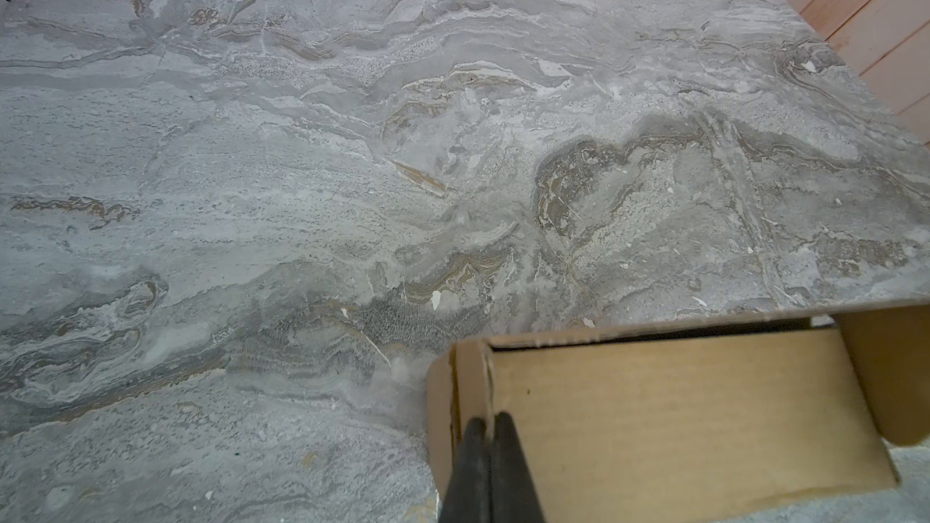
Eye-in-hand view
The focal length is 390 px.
the box at 750,408 ahead of fingertips along the gripper's pointing direction ... 3 centimetres
the box at 750,408 horizontal side vs hand ... Right
